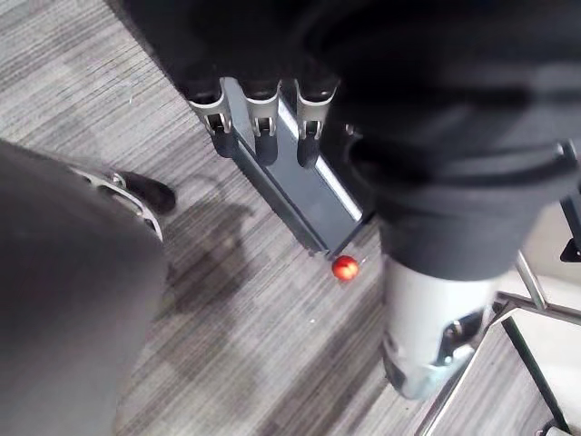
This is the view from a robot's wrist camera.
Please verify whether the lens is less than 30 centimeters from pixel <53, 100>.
no
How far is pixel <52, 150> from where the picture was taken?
48.1 centimeters
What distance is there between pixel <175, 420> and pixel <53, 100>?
65.3 centimeters
